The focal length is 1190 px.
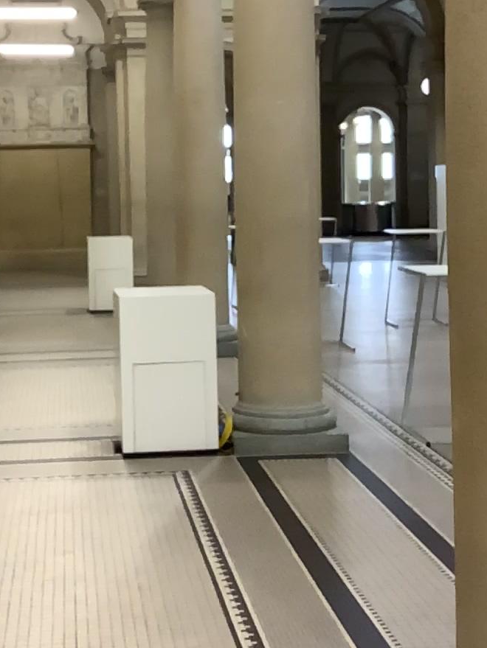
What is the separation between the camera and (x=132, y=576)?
16.5ft

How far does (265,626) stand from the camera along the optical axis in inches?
178

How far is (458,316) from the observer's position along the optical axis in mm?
3391

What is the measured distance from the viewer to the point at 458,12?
129 inches

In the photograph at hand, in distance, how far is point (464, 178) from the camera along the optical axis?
3.33 m

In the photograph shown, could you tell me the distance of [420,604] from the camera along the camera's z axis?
15.4ft

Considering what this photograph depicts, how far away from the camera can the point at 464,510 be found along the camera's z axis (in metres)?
3.42
